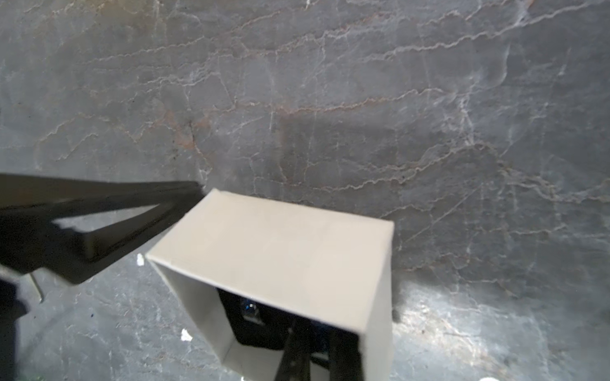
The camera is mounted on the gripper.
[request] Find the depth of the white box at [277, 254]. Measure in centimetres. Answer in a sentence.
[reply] The camera is 8.1 centimetres from the white box at [277, 254].
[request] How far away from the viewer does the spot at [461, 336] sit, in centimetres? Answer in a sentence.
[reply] Its depth is about 12.0 centimetres.
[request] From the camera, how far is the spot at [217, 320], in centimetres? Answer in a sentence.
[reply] The spot at [217, 320] sits about 11.9 centimetres away.
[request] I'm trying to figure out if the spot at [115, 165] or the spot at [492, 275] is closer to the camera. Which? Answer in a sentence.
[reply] The spot at [492, 275] is the nearer one.
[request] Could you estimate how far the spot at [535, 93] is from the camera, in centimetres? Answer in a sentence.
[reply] The spot at [535, 93] sits about 9.8 centimetres away.
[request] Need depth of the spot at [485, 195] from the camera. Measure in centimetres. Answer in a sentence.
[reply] It's 10.9 centimetres away.
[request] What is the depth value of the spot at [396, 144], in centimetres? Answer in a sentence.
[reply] I'd estimate 12.1 centimetres.
